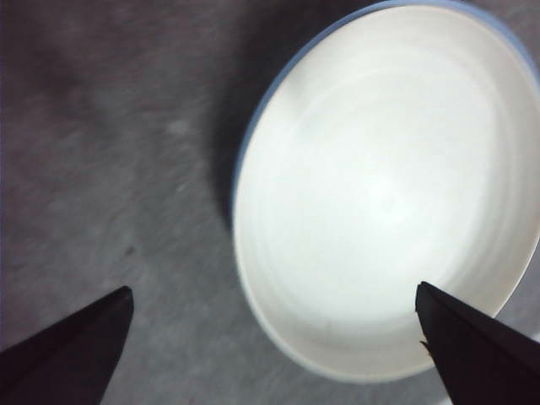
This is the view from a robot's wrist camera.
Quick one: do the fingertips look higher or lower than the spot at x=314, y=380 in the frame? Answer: higher
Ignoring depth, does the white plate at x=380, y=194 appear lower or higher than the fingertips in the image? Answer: higher
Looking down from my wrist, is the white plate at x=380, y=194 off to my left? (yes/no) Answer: no
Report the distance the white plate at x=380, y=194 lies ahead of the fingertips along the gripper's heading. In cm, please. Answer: approximately 10.9 cm
